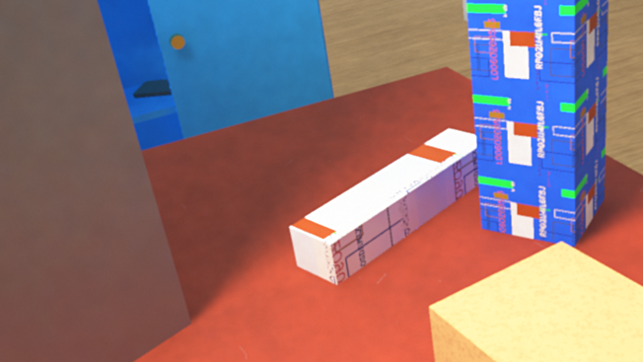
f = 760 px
the box at (x=539, y=79) distance from lens: 49 cm
the box at (x=539, y=79) to the surface at (x=613, y=106) straight line: 206 cm
sensor-to-surface at (x=309, y=296) distance: 53 cm
the surface at (x=613, y=106) distance to camera: 238 cm
range the surface at (x=642, y=63) to the surface at (x=16, y=288): 263 cm
viewer distance to the surface at (x=75, y=167): 44 cm
more remote of the surface at (x=642, y=63) and the surface at (x=16, y=288): The surface at (x=642, y=63)
